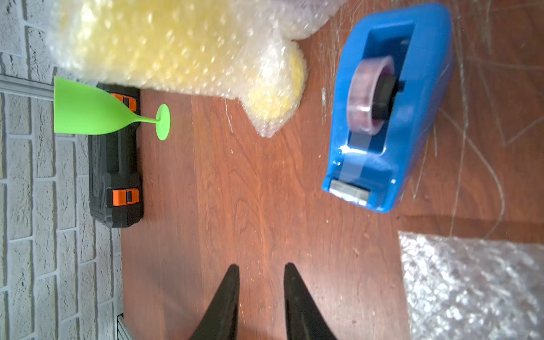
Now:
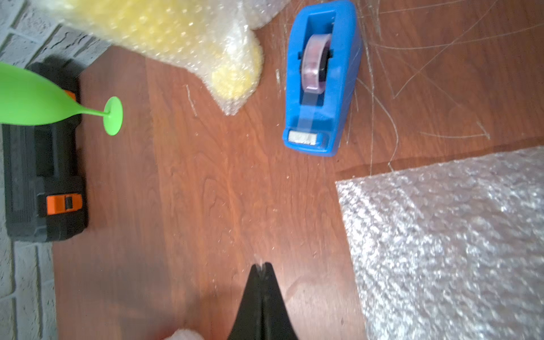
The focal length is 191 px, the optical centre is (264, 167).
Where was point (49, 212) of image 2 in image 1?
[114, 203]
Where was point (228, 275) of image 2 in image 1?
[255, 306]
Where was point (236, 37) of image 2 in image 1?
[272, 59]
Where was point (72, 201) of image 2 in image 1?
[131, 195]
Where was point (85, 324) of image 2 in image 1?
[140, 298]
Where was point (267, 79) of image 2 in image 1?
[310, 99]
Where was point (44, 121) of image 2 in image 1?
[107, 131]
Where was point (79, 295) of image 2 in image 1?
[136, 273]
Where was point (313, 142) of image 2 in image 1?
[362, 200]
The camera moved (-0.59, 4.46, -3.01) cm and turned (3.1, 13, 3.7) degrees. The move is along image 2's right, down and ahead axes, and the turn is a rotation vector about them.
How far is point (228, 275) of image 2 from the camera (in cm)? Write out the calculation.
Same point in image 1: (255, 306)
Lens distortion: small, but non-square pixels can throw off triangulation
Depth ≈ 25.7 cm
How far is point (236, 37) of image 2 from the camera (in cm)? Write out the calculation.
Same point in image 1: (272, 59)
Lens distortion: small, but non-square pixels can throw off triangulation
Depth ≈ 17.7 cm
